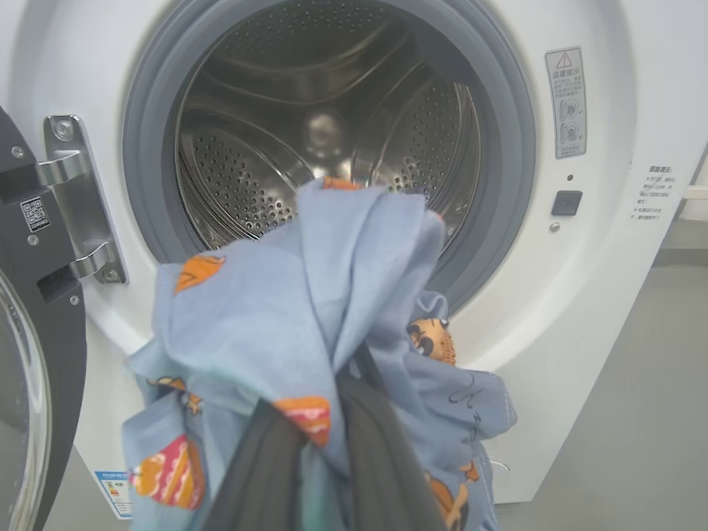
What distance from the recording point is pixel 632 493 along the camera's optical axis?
0.582m

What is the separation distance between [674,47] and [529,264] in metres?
0.195

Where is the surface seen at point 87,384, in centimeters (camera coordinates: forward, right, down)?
(35.8, -26.1, 11.7)

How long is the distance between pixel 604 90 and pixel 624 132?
0.038m

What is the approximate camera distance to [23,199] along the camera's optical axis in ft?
0.748

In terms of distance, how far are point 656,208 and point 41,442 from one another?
46.1 centimetres

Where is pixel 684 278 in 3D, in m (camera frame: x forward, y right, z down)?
(1.183, 1.008, 0.041)

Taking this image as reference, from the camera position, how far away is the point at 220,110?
577mm

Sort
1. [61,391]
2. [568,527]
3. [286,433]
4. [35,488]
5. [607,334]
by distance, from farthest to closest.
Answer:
1. [568,527]
2. [607,334]
3. [61,391]
4. [35,488]
5. [286,433]

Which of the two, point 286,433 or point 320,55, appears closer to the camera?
point 286,433

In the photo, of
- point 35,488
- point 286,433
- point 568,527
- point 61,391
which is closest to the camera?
point 286,433

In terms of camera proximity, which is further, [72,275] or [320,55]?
[320,55]

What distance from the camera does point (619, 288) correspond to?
369mm

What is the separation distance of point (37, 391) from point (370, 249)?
0.192m

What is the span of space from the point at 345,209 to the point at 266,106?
1.846 ft

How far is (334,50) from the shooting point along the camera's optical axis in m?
0.537

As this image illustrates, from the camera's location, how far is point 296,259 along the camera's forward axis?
0.260 feet

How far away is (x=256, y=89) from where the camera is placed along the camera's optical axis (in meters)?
0.561

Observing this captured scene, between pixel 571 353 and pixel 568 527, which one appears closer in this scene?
pixel 571 353

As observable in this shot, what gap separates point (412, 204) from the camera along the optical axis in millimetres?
88

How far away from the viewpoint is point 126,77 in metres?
0.253

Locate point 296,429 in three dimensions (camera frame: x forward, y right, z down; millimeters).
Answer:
(66, -10, 28)

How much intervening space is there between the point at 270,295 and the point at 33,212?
257mm
